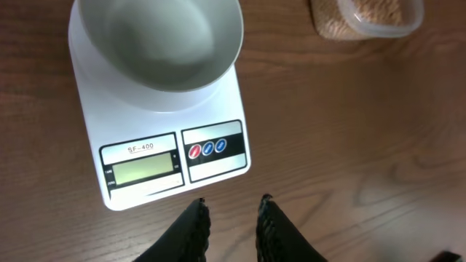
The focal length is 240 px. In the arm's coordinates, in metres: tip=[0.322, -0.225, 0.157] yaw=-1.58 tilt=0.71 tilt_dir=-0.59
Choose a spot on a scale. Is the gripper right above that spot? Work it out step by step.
Scale: at (169, 141)
Where the gripper would land: (167, 181)
Gap right in the image ≈ 0.000 m
Gap up in the image ≈ 0.038 m
Image right, in the arm's axes = (cos(yaw), sin(yaw)) = (cos(-1.58), sin(-1.58)) = (-0.009, -1.000)
Image up, in the arm's axes = (-sin(yaw), cos(yaw)) = (1.000, -0.009)
Move = gap right × image right + gap up × image up = 0.000 × (-0.009, -1.000) + 0.038 × (1.000, -0.009) = (0.038, 0.000) m
Target = tip + move = (0.322, -0.225) + (0.038, 0.000) = (0.360, -0.225) m
Distance to move = √(0.038² + 0.000²) = 0.038 m
Lined up (within 0.02 m)? 0.038 ≥ 0.02, so no
